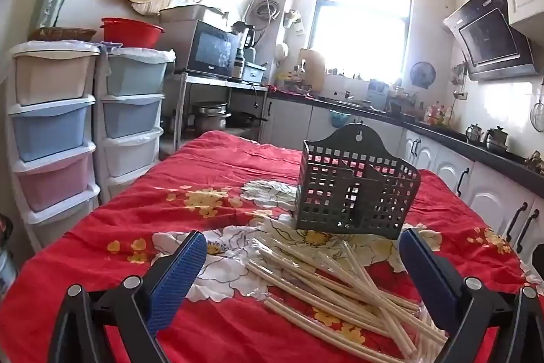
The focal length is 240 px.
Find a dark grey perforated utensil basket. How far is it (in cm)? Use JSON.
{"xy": [357, 190], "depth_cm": 33.2}
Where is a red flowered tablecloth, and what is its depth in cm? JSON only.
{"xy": [231, 355], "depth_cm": 13.3}
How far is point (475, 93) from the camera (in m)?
1.56
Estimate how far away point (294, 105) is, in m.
2.04
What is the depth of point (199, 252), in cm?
9.8
